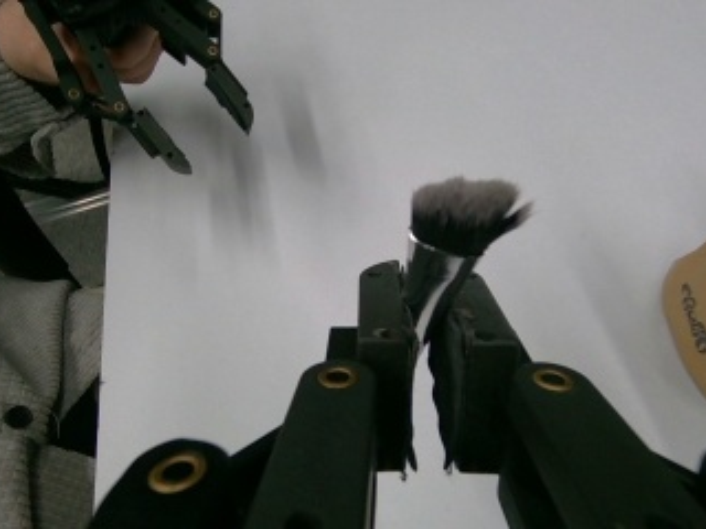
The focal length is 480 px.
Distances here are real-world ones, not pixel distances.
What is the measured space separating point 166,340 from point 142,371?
0.02 metres

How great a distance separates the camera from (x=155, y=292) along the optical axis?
1.025ft

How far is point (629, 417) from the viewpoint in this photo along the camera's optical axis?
217 millimetres

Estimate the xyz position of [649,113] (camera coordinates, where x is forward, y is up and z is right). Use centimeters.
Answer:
(30.5, 9.9, 19.4)

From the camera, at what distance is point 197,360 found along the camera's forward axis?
280 mm

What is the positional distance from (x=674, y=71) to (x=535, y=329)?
22.0 centimetres

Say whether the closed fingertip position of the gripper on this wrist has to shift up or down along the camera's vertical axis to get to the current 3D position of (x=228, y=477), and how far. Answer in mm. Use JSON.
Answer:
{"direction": "down", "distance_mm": 17}

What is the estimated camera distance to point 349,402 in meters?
0.07

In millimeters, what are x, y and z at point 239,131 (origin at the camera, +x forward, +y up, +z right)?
(376, 104, -88)

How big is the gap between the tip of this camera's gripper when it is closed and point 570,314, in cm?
17.1

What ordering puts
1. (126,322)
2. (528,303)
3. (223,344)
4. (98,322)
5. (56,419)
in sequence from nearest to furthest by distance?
(528,303) → (223,344) → (126,322) → (56,419) → (98,322)

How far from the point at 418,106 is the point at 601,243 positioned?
16.2cm

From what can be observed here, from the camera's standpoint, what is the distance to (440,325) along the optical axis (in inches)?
3.56

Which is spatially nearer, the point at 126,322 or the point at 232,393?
the point at 232,393

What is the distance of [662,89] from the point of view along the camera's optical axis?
12.37 inches

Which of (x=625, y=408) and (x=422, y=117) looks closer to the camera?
(x=625, y=408)

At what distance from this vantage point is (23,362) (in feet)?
1.18

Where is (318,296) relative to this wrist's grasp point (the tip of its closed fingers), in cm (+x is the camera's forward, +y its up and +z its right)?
(17.2, -1.0, -3.2)

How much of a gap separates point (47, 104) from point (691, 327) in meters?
0.42

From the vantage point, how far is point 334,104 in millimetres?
369

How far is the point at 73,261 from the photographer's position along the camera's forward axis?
111.6 cm

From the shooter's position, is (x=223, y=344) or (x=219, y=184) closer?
(x=223, y=344)

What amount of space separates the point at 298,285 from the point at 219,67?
138mm

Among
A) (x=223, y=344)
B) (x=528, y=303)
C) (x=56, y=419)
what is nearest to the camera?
(x=528, y=303)

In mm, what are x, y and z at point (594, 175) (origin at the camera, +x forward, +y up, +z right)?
(289, 55, 148)

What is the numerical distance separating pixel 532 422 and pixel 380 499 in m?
0.18

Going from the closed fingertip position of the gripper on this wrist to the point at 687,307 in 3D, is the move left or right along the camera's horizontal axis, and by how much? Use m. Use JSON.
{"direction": "right", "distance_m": 0.137}
